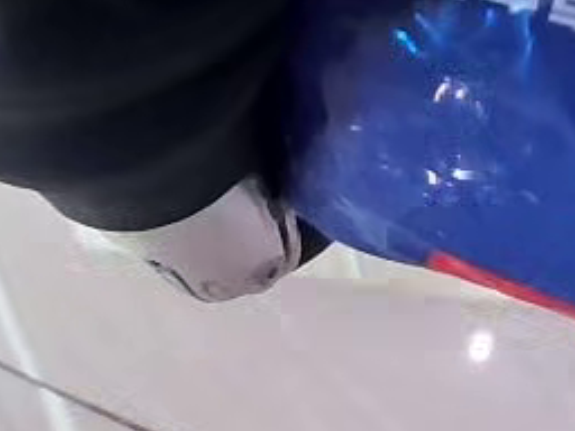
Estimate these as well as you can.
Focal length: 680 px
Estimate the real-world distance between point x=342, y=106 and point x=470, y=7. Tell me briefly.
Just about 1.8 cm.

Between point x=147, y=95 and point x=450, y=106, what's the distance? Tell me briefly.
Around 2.9 cm.

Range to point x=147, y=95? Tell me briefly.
Depth: 6.7 cm.

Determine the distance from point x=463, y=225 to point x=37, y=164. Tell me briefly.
4.3 cm or so.

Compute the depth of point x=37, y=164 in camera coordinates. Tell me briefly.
I'd estimate 7.2 cm.

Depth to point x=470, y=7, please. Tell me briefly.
5.6 cm or so.

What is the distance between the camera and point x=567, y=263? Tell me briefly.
Depth: 6.0 cm.

